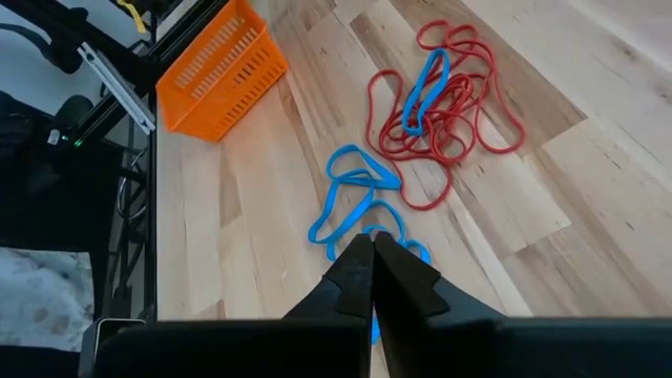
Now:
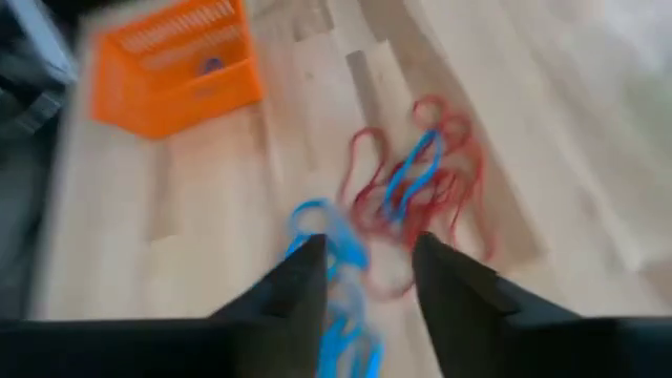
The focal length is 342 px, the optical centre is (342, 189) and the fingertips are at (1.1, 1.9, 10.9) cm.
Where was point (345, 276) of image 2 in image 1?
[384, 202]
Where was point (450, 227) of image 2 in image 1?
[474, 125]
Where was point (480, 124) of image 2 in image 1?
[484, 26]
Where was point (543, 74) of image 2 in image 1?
out of view
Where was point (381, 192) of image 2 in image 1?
[401, 119]
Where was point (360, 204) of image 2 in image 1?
[384, 136]
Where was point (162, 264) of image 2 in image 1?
[233, 242]
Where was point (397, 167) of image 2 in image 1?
[410, 92]
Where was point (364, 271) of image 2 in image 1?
[400, 191]
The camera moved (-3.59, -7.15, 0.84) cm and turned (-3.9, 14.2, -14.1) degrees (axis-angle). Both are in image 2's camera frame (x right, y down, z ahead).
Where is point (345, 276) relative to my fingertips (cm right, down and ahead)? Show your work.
Match in image 1: (384, 202)
Lens distortion: small
With the camera's turn undone = (384, 202) rotated by (3.9, -14.2, 14.1) degrees = (298, 178)
Shift in y = 178 - 276 = -98 px
Pixels from centre = 178 - 189 = -11 px
Depth = (focal length * move down - pixels from centre * move ahead) / shift = (342 * (-7.15) - (-11) * 0.84) / (-98) = (-2445.3 - (-9.24)) / (-98) = -2436.06 / (-98) = 24.9 cm
Right of the camera = (x - centre x) * depth / focal length = (345 - 342) * 24.9 / 342 = 0.2 cm
Down from the camera = (y - centre y) * depth / focal length = (276 - 189) * 24.9 / 342 = 6.3 cm
From the fingertips = (right, down, depth) - fingertips = (0.2, 6.3, 24.9) - (1.1, 1.9, 10.9) = (-0.9, 4.4, 14.0) cm
Between the fingers? no
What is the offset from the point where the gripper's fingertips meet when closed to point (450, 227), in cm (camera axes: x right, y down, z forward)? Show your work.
Match in image 1: (474, 125)
Lens distortion: small
With the camera's turn undone = (474, 125) rotated by (3.9, -14.2, 14.1) degrees = (399, 128)
Shift in y = 128 - 227 = -99 px
Pixels from centre = 128 - 189 = -61 px
Depth = (focal length * move down - pixels from centre * move ahead) / shift = (342 * (-7.15) - (-61) * 0.84) / (-99) = (-2445.3 - (-51.24)) / (-99) = -2394.06 / (-99) = 24.2 cm
Right of the camera = (x - centre x) * depth / focal length = (450 - 342) * 24.2 / 342 = 7.6 cm
Down from the camera = (y - centre y) * depth / focal length = (227 - 189) * 24.2 / 342 = 2.7 cm
From the fingertips = (right, down, depth) - fingertips = (7.6, 2.7, 24.2) - (1.1, 1.9, 10.9) = (6.5, 0.8, 13.3) cm
Between the fingers? no
